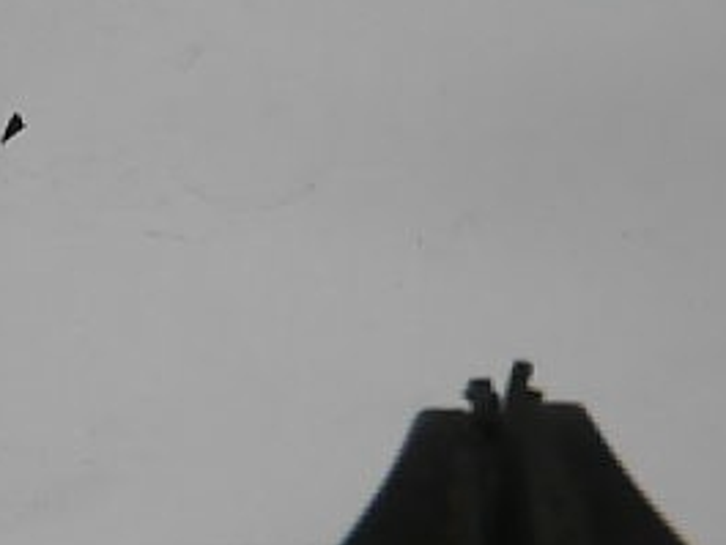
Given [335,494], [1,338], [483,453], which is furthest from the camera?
[1,338]

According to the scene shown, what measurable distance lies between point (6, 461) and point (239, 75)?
0.128 meters

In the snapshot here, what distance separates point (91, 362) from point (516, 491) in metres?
0.258

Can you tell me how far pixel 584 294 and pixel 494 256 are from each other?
27 mm

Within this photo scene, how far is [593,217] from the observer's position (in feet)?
1.217

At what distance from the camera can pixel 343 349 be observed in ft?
1.159

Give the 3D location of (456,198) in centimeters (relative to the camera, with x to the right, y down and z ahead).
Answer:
(2.6, -2.1, 37.5)

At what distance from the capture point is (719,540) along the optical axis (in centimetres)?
32.6

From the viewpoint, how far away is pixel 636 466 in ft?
1.102

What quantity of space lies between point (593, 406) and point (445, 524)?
0.820ft

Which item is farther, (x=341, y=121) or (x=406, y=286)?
(x=341, y=121)

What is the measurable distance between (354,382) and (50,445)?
75 millimetres

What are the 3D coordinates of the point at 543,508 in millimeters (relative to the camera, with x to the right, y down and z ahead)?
(13, 17, 100)

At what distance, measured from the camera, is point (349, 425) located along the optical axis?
343mm

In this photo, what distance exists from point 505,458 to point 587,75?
296 millimetres

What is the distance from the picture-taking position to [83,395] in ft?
1.144

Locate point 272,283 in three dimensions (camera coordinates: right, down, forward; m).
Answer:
(-0.024, 0.003, 0.363)

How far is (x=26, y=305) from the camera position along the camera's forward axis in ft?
1.187

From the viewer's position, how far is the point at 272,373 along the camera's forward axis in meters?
0.350

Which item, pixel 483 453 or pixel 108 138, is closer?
pixel 483 453

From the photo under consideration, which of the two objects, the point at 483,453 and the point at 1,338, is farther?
the point at 1,338

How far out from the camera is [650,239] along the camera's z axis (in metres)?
0.367

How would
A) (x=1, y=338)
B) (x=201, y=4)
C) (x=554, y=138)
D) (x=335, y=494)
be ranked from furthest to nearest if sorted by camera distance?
(x=201, y=4)
(x=554, y=138)
(x=1, y=338)
(x=335, y=494)
